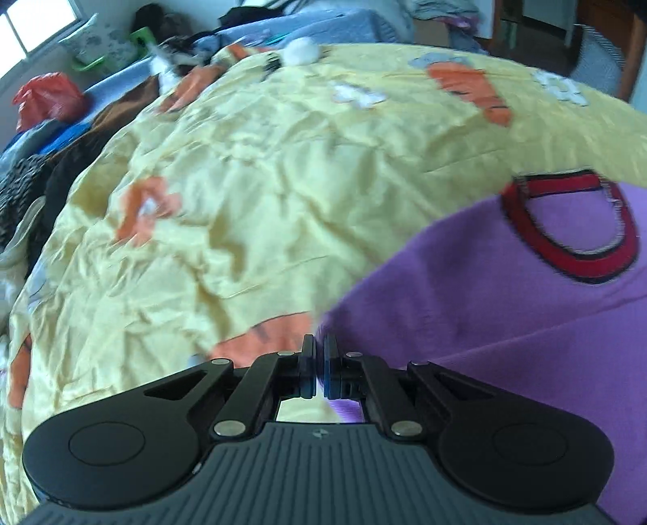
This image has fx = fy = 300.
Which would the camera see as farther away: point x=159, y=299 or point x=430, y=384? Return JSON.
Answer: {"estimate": "point x=159, y=299"}
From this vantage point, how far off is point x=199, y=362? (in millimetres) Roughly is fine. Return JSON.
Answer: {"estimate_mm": 181}
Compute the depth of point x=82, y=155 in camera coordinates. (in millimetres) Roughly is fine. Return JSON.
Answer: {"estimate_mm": 352}
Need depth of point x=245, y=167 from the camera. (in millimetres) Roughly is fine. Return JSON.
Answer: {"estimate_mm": 263}
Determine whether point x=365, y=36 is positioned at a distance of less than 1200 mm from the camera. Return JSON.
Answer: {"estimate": true}
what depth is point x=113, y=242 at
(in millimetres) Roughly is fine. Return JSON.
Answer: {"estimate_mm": 245}
